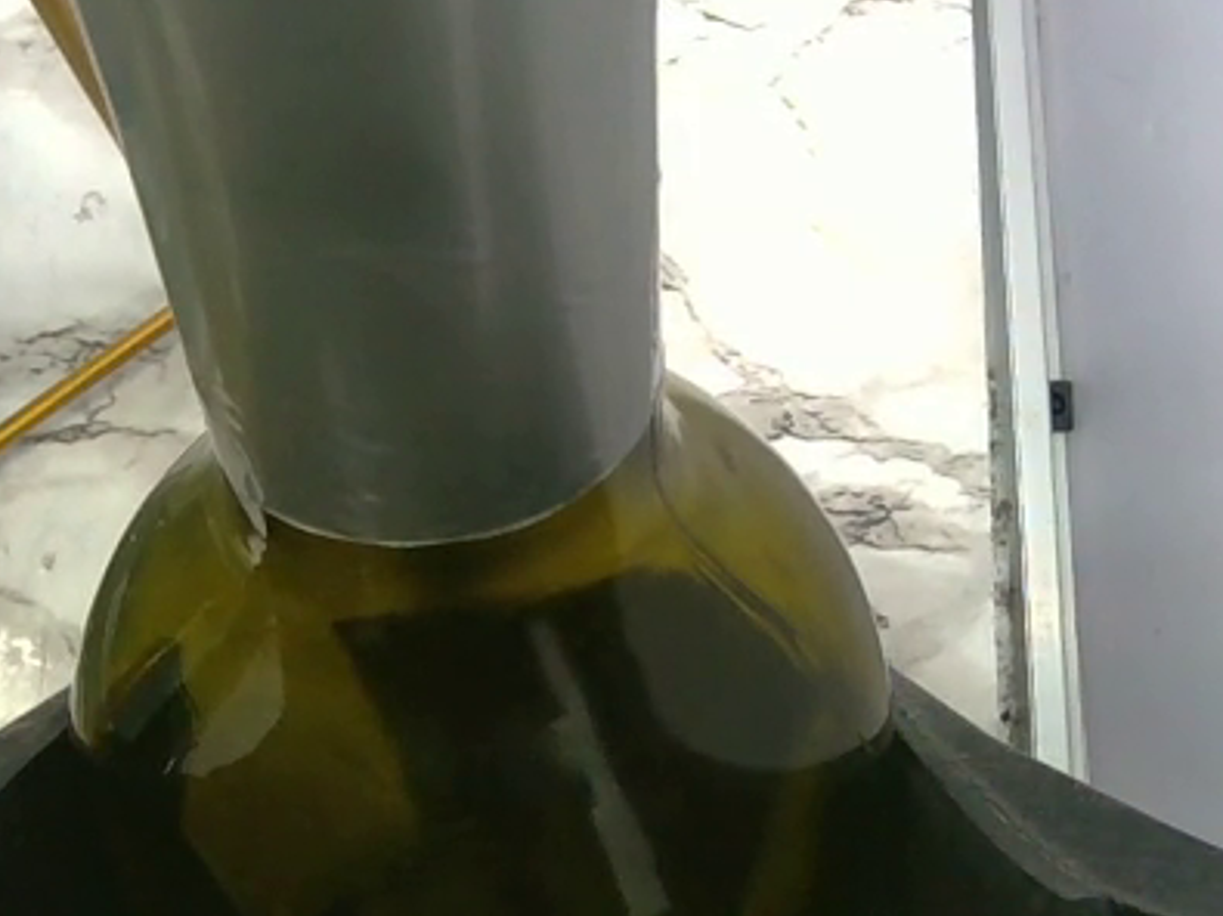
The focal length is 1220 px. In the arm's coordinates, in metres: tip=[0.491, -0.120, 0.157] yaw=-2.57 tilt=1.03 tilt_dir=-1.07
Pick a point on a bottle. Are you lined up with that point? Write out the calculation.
Bottle: pixel (478, 707)
Spot straight below the gripper: (513, 672)
Offset right in the image ~ -0.006 m
Offset up in the image ~ -0.004 m
Image right, in the arm's axes = (cos(yaw), sin(yaw)) = (cos(-2.57), sin(-2.57)) = (-0.841, -0.541)
Image up, in the arm's axes = (-sin(yaw), cos(yaw)) = (0.541, -0.841)
Move = offset right * image right + offset up * image up = -0.006 * (-0.841, -0.541) + (-0.004) * (0.541, -0.841) = (0.003, 0.007) m
Goal = tip + move = (0.491, -0.120) + (0.003, 0.007) = (0.494, -0.113) m
Distance to move = sqrt(0.003**2 + 0.007**2) = 0.008 m
Lined up (within 0.02 m)? 0.008 < 0.02, so yes
